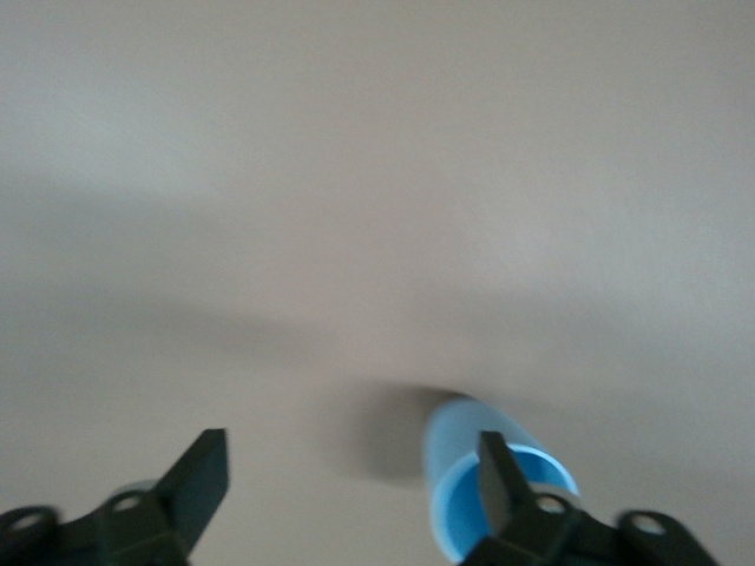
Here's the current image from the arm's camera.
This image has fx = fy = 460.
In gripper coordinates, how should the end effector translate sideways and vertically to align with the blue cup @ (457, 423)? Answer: right: 5.6 centimetres, down: 3.0 centimetres
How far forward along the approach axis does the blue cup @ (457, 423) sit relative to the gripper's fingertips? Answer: around 11.0 centimetres
